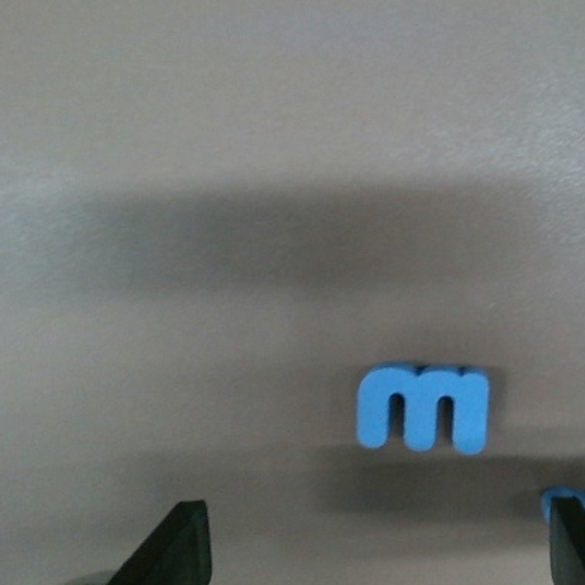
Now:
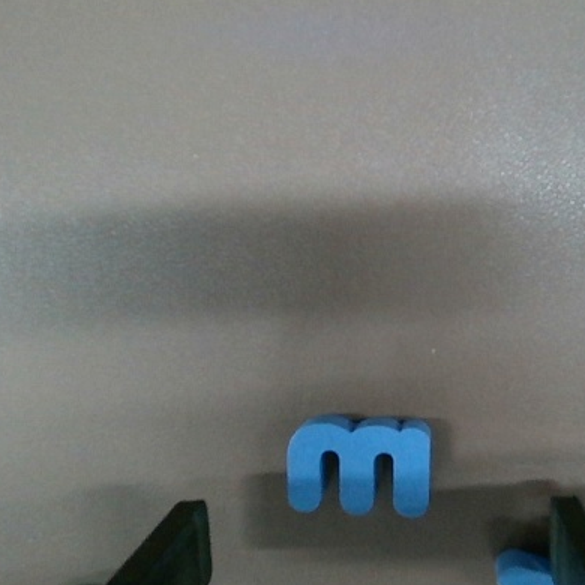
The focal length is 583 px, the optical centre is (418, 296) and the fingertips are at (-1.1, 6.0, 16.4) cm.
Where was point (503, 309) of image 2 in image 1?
[556, 268]
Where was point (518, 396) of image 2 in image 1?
[568, 347]
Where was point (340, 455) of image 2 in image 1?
[406, 397]
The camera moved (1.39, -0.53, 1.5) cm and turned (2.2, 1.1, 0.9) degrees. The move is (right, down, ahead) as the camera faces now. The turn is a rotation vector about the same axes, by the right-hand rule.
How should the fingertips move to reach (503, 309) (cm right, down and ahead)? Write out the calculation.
Match in image 1: (556, 268)
Lens distortion: small
With the camera's turn undone = (556, 268) rotated by (-2.2, -1.1, -0.9) degrees = (544, 288)
Parallax in x = 544 - 503 = 41 px
Pixels from centre = 544 - 418 = 126 px
Depth = (focal length · move right - pixels from centre · move ahead) / parallax = (583 · 1.39 - 126 · 1.5) / 41 = (810.37 - 189) / 41 = 621.37 / 41 = 15.2 cm
Right of the camera = (x - centre x) · depth / focal length = (503 - 418) · 15.2 / 583 = 2.2 cm
Down from the camera = (y - centre y) · depth / focal length = (309 - 296) · 15.2 / 583 = 0.3 cm
From the fingertips = (right, down, depth) - fingertips = (2.2, 0.3, 15.2) - (-1.1, 6.0, 16.4) = (3.3, -5.7, -1.2) cm
Between the fingers? no
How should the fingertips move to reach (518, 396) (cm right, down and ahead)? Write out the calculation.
Match in image 1: (568, 347)
Lens distortion: small
With the camera's turn undone = (568, 347) rotated by (-2.2, -1.1, -0.9) degrees = (558, 367)
Parallax in x = 558 - 518 = 40 px
Pixels from centre = 558 - 418 = 140 px
Depth = (focal length · move right - pixels from centre · move ahead) / parallax = (583 · 1.39 - 140 · 1.5) / 40 = (810.37 - 210) / 40 = 600.37 / 40 = 15.0 cm
Right of the camera = (x - centre x) · depth / focal length = (518 - 418) · 15.0 / 583 = 2.6 cm
Down from the camera = (y - centre y) · depth / focal length = (396 - 296) · 15.0 / 583 = 2.6 cm
From the fingertips = (right, down, depth) - fingertips = (2.6, 2.6, 15.0) - (-1.1, 6.0, 16.4) = (3.7, -3.4, -1.4) cm
Between the fingers? no
